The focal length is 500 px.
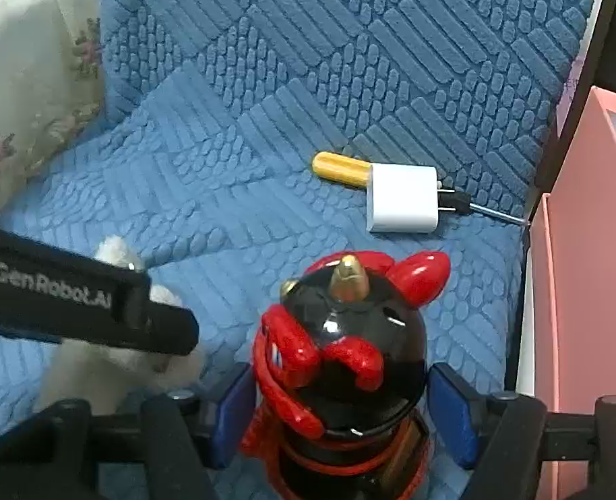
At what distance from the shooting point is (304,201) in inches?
14.02

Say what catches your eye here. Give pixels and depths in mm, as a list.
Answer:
- plush (88, 375): 191 mm
- white plug charger (402, 196): 317 mm
- yellow-handled screwdriver (342, 168): 359 mm
- open pink box (613, 308): 173 mm

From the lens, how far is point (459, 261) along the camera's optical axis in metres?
0.313

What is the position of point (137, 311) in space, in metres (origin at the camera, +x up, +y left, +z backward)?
(-0.016, 0.045, -0.120)

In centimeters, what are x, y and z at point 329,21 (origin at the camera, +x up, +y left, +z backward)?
(16.2, -1.4, -31.2)

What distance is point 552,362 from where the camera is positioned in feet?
0.732

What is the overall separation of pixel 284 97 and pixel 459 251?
17.8 cm

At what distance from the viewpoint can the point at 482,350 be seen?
0.882 ft

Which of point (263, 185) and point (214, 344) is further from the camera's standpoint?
point (263, 185)

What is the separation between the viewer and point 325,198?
1.182 ft

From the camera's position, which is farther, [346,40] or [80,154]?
[80,154]

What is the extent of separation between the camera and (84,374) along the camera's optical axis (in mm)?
191

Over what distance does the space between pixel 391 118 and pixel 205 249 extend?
0.165m

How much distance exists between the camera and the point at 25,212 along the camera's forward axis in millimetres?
325

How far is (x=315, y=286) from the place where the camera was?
0.125 metres

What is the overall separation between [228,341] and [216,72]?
0.224m

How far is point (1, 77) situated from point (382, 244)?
319 millimetres

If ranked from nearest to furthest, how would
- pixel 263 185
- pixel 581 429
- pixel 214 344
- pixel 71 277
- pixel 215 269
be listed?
pixel 581 429
pixel 71 277
pixel 214 344
pixel 215 269
pixel 263 185
